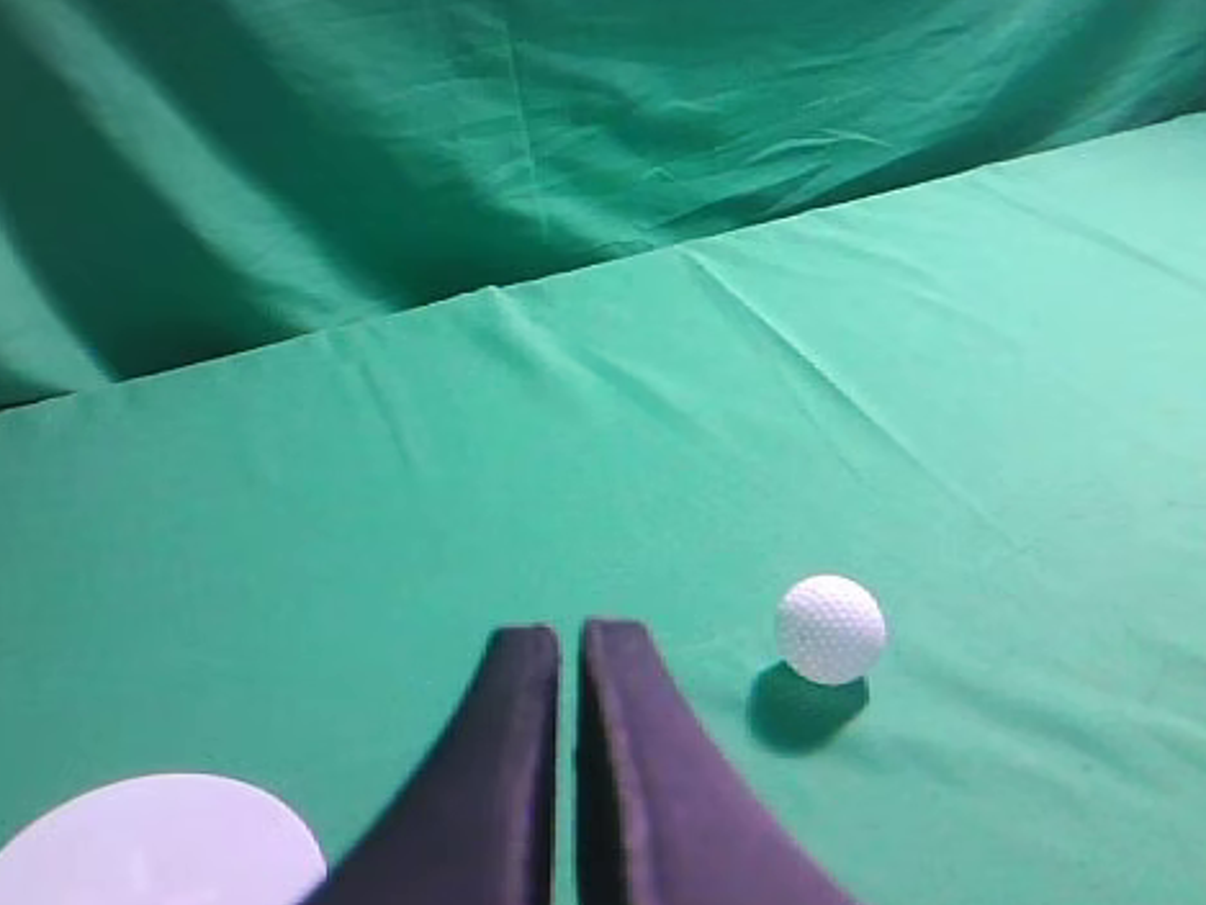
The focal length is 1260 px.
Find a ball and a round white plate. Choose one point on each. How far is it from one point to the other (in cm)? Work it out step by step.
Ball: at (834, 628), depth ≈ 46.1 cm
Round white plate: at (147, 880), depth ≈ 42.6 cm
Difference across the image ≈ 25.0 cm
Depth difference = 46.1 - 42.6 = 3.5 cm
Total distance = sqrt(difference across the image^2 + depth difference^2) = sqrt(25.0^2 + 3.5^2) = 25.2 cm
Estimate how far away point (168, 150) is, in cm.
72.7
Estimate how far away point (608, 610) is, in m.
0.532
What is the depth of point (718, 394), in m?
0.672
